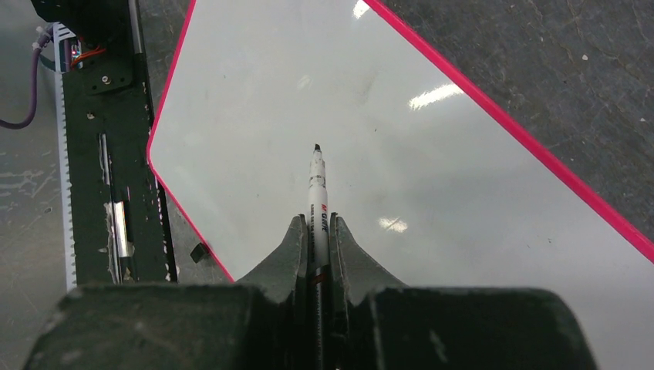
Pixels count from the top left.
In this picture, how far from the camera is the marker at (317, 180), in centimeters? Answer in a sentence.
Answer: The marker at (317, 180) sits 16.3 cm from the camera.
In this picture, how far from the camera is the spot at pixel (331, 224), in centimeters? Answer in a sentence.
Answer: The spot at pixel (331, 224) sits 12.6 cm from the camera.
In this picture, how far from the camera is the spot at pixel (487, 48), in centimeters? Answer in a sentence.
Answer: The spot at pixel (487, 48) sits 42.3 cm from the camera.
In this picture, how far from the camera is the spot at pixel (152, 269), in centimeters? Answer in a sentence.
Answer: The spot at pixel (152, 269) sits 39.5 cm from the camera.
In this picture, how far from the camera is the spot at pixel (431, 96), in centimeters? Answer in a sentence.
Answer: The spot at pixel (431, 96) sits 19.8 cm from the camera.
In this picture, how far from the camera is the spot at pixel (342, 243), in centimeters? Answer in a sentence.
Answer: The spot at pixel (342, 243) sits 10.4 cm from the camera.
